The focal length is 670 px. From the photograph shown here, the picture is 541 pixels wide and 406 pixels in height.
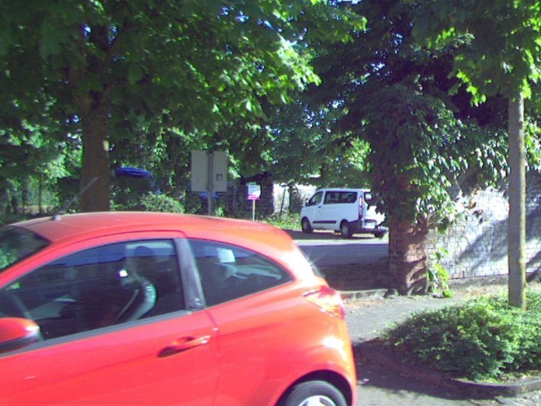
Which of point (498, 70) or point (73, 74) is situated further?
point (73, 74)

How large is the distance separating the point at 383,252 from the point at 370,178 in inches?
44.3

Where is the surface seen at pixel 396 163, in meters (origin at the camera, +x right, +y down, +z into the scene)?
(1.80, -0.53, 9.39)

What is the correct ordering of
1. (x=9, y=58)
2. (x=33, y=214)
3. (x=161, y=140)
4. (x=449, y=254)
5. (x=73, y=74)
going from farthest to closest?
1. (x=161, y=140)
2. (x=449, y=254)
3. (x=73, y=74)
4. (x=9, y=58)
5. (x=33, y=214)

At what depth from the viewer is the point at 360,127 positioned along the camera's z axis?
32.2 feet

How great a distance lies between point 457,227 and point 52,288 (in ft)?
23.3

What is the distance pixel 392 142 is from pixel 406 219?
43.3 inches

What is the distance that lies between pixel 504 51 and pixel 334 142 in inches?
253

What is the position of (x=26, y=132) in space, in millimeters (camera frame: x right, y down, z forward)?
(-3684, -1033, 10940)

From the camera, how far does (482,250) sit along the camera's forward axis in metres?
10.5

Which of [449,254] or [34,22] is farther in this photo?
[449,254]

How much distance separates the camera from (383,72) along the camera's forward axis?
1237 centimetres

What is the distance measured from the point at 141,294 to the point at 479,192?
7.37 m

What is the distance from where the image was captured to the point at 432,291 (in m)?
9.68

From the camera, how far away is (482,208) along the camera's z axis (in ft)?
34.4

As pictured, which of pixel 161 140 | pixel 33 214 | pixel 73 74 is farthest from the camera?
pixel 161 140

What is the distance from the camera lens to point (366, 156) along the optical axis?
32.5ft

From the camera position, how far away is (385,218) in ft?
32.7

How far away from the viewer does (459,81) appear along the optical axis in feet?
22.9

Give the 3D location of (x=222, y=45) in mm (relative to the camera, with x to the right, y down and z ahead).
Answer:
(-552, -1826, 8283)

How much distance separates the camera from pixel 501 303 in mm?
6704

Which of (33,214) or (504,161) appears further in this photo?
(504,161)

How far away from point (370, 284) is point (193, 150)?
3.31m
